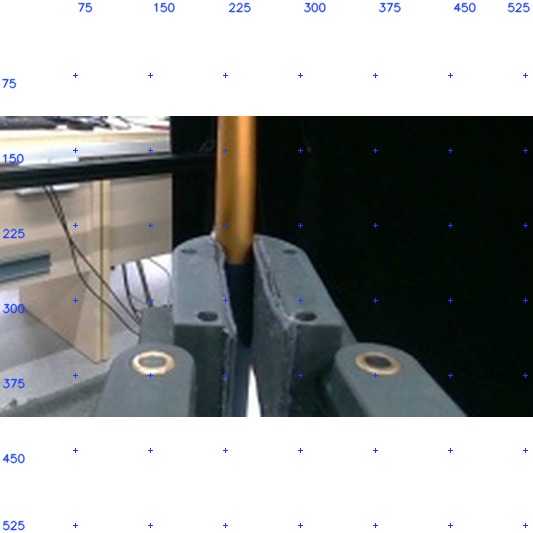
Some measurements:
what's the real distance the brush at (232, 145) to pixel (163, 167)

1.1 m

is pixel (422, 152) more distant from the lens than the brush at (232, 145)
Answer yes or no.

yes

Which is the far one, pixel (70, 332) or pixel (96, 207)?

pixel (70, 332)

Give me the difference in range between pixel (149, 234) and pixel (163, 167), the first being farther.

0.4 m

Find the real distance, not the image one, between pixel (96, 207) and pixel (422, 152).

0.9 m

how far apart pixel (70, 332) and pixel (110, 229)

0.4 m

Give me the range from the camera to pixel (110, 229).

1.5 m

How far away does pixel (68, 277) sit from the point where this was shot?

1.6 m

